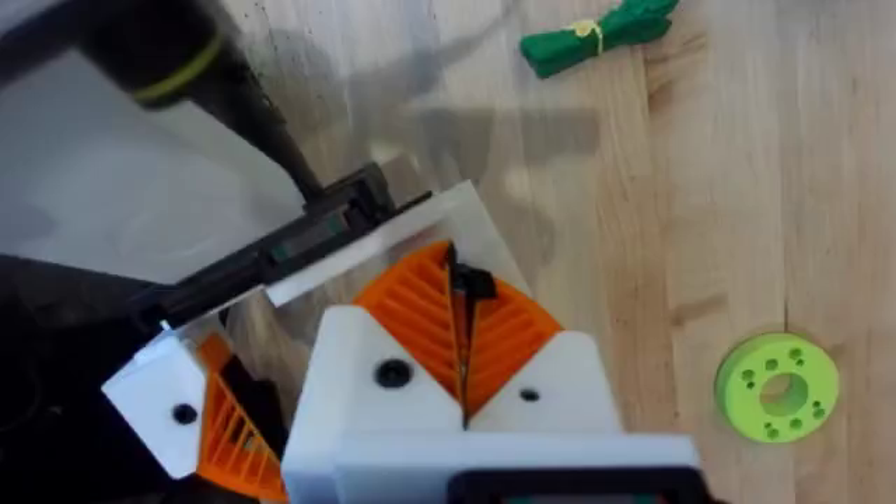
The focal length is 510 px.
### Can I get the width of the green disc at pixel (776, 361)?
The green disc at pixel (776, 361) is roughly 9 centimeters across.

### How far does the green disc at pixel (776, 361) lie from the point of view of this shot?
The picture puts the green disc at pixel (776, 361) at a depth of 39 centimeters.

